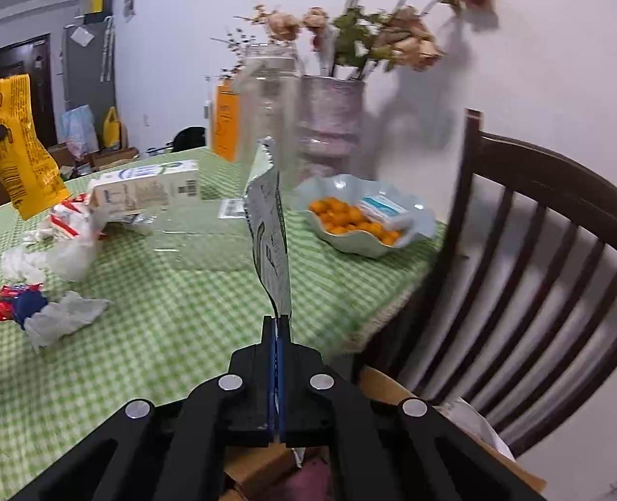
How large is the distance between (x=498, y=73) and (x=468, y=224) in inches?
11.21

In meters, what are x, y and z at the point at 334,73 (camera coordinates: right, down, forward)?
(0.052, -0.300, 0.438)

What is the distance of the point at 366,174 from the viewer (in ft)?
2.095

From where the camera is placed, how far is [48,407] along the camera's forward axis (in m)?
0.160

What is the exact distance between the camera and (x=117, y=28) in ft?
5.622

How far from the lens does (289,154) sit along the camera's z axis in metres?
0.496

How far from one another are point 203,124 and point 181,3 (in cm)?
66.1

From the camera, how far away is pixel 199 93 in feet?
3.464

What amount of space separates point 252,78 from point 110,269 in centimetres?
35.3

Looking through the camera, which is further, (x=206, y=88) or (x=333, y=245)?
(x=206, y=88)

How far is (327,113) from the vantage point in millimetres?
467

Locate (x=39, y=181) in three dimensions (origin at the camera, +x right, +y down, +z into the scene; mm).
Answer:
(-258, -69, 191)

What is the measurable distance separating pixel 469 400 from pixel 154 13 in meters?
2.147

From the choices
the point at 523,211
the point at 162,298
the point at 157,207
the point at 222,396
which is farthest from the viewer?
the point at 157,207

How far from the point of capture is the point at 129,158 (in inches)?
75.31

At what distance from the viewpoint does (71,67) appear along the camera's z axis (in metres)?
1.720

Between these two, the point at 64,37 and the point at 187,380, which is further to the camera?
the point at 64,37

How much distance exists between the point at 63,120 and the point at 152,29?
54.50 inches

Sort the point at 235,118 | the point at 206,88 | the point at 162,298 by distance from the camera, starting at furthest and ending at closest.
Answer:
the point at 206,88
the point at 235,118
the point at 162,298

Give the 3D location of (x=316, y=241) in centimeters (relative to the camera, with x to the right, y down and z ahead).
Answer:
(1.2, -1.2, 41.4)

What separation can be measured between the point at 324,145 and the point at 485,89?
0.316m

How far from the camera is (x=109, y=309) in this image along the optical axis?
279 millimetres

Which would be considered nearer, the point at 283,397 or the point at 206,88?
the point at 283,397
